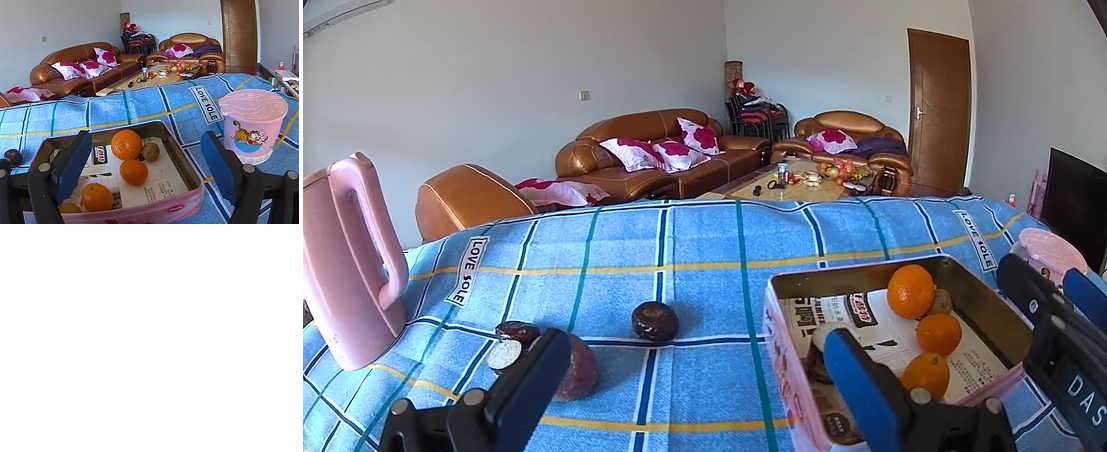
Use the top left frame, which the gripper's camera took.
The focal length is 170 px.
the kiwi at <150, 151> how wide
Answer in a sentence.
The real-world width of the kiwi at <150, 151> is close to 2.6 centimetres.
From the camera, how far is the open pink tin at <179, 208>? Answer in a sentence.
The open pink tin at <179, 208> is at a depth of 12.7 centimetres.
Which is nearer to us in this shot, the pink lidded tub at <252, 126> or the kiwi at <150, 151>? Answer in a sentence.
In the depth comparison of the pink lidded tub at <252, 126> and the kiwi at <150, 151>, the closer one is the pink lidded tub.
What is the distance between the open pink tin at <179, 208> and the kiwi at <150, 151>, measured point to point? Answer in a sentence.
The open pink tin at <179, 208> and the kiwi at <150, 151> sit about 10.7 centimetres from each other.
